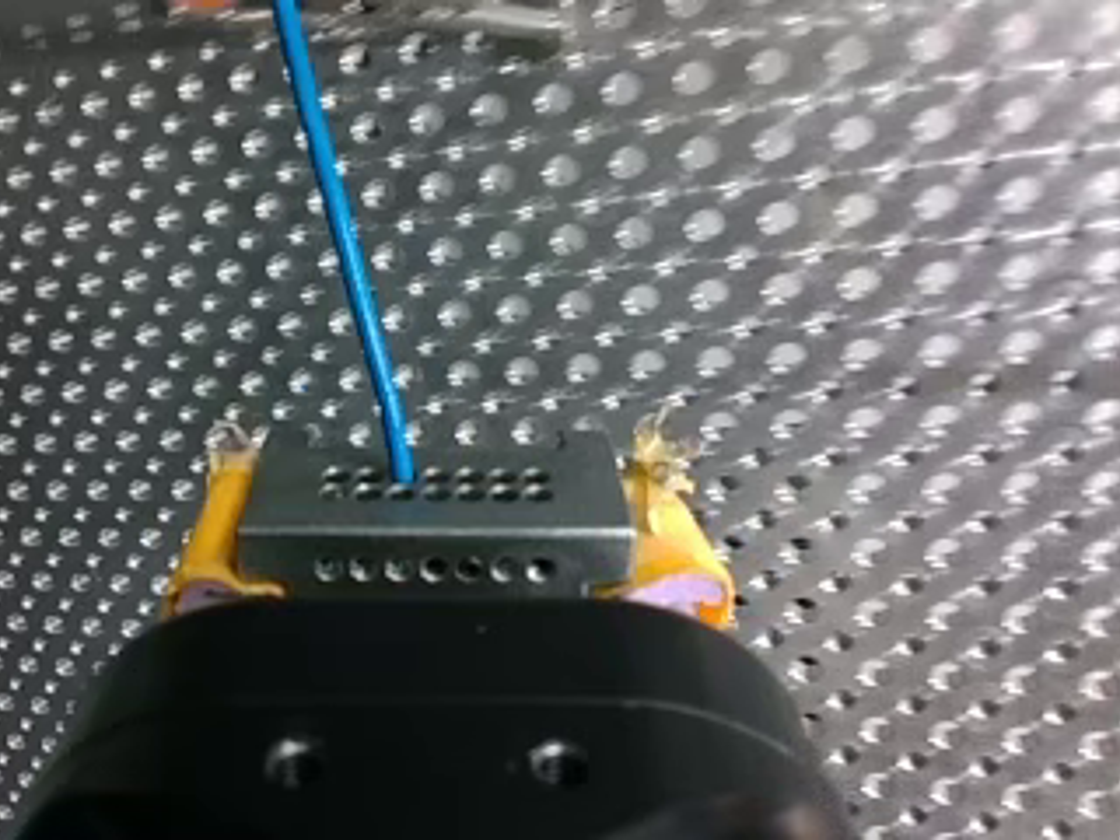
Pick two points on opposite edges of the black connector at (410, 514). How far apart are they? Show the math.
Actual span: about 4.1 cm
Edge pixels: (243, 514), (628, 514)
Span in pixels = 628 - 243 = 385 px
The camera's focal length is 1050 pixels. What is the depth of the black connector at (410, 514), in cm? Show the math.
Distance = focal length * actual span / span in pixels = 1050 * 4.1 / 385 = 11.2 cm
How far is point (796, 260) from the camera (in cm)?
29.7
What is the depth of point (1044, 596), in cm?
29.5
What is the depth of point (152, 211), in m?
0.373
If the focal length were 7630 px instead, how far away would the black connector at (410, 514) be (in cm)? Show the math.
Distance = focal length * actual span / span in pixels = 7630 * 4.1 / 385 = 81.3 cm
